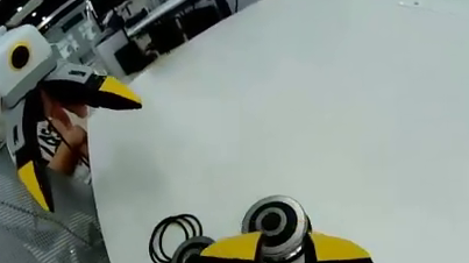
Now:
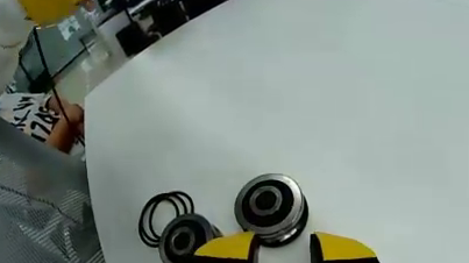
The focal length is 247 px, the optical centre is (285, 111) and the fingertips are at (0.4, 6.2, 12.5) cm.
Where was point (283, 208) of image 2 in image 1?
[287, 229]
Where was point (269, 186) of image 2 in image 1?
[274, 208]
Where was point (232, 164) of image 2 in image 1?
[236, 183]
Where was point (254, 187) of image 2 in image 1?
[260, 209]
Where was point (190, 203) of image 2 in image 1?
[198, 225]
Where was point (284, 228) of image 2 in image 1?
[289, 247]
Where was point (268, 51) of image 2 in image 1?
[266, 71]
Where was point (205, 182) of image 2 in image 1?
[212, 204]
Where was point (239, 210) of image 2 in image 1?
[246, 229]
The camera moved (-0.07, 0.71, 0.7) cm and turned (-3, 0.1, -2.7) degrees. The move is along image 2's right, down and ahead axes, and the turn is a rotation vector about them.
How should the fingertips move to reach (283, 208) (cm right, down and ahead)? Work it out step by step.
In image 1: (287, 229)
Lens distortion: too large to triangulate
Depth ≈ 13.1 cm
Right of the camera ≈ -0.1 cm
Down from the camera ≈ 5.5 cm
Offset = (right, down, depth) - fingertips = (-0.1, 5.5, 13.1) - (0.4, 6.2, 12.5) = (-0.5, -0.7, 0.6) cm
Would the fingertips close on that exact spot? maybe
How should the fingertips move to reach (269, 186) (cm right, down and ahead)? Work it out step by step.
In image 1: (274, 208)
Lens distortion: small
Without the rotation = (274, 208) rotated by (3, -0.1, 2.7) degrees = (270, 193)
Disparity in y = 193 - 186 = 7 px, too small to triangulate
Depth ≈ 14.2 cm
Right of the camera ≈ -1.0 cm
Down from the camera ≈ 4.5 cm
Offset = (right, down, depth) - fingertips = (-1.0, 4.5, 14.2) - (0.4, 6.2, 12.5) = (-1.4, -1.7, 1.7) cm
Would the fingertips close on that exact spot? no
